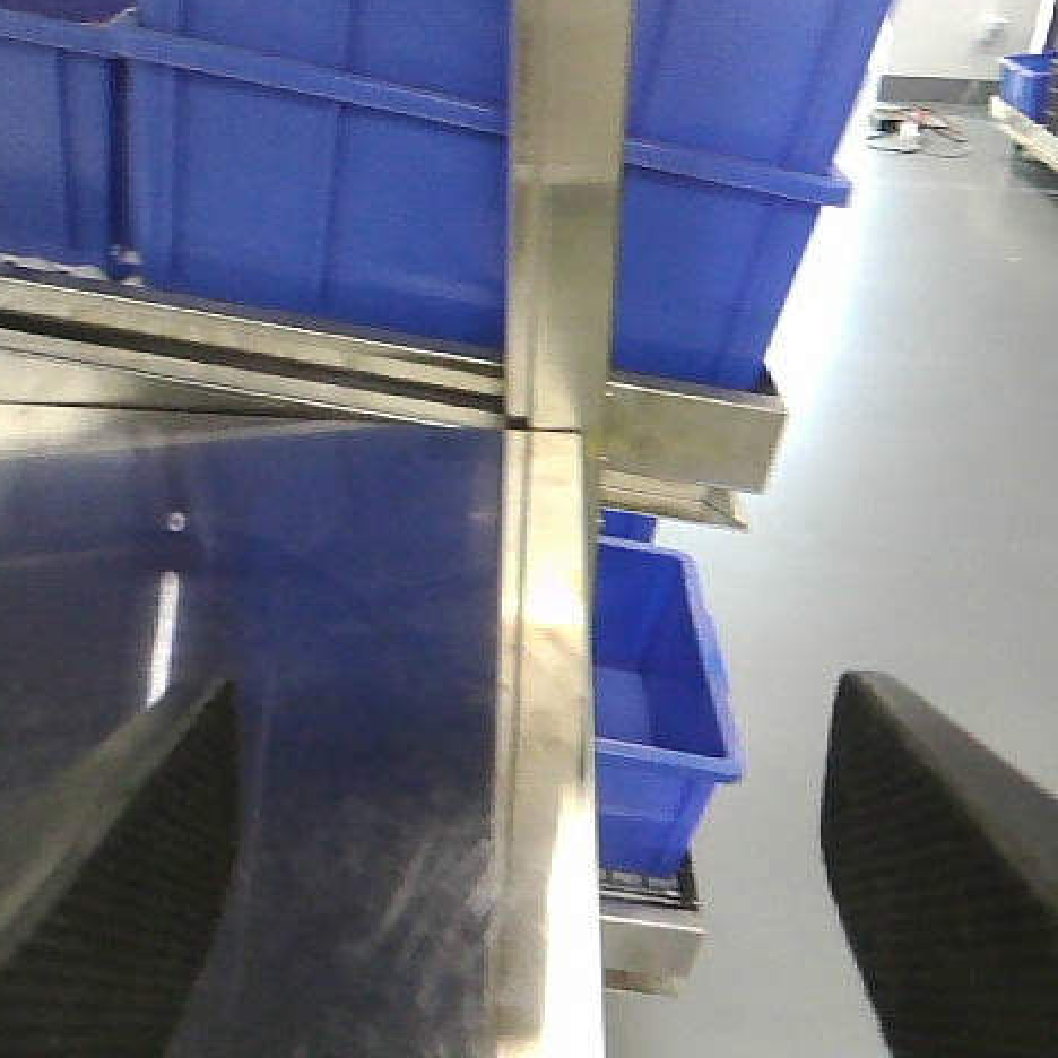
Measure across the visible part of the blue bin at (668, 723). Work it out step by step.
Actual size ≈ 40.4 cm
Opposite edges: (664, 551), (672, 871)
Size in the image = √((672 - 664)² + (871 - 551)²) = 320 px
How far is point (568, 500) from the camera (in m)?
0.648
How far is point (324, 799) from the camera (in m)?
0.445
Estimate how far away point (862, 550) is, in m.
2.008
